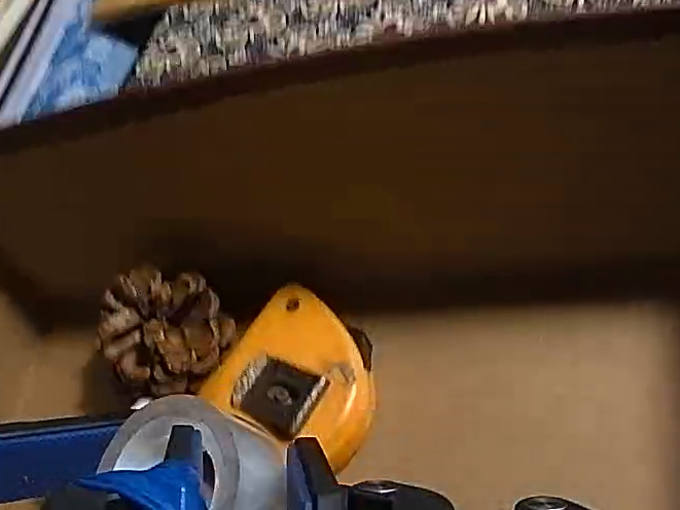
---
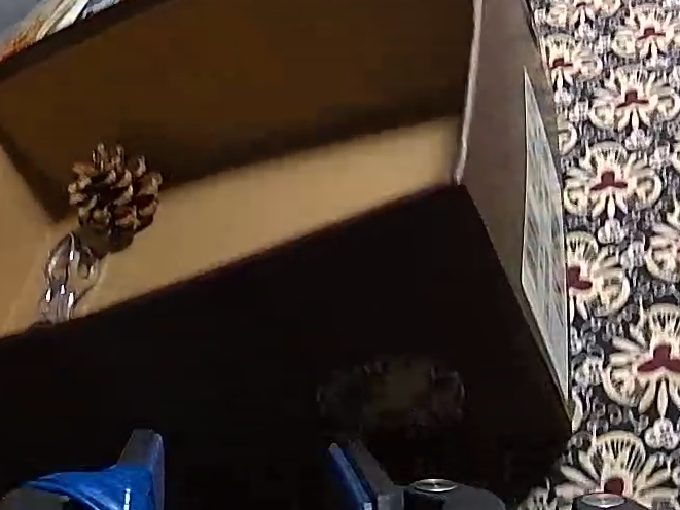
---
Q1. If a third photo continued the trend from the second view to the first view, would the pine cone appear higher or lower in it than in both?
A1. lower

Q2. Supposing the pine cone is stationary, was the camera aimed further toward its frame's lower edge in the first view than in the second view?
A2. no

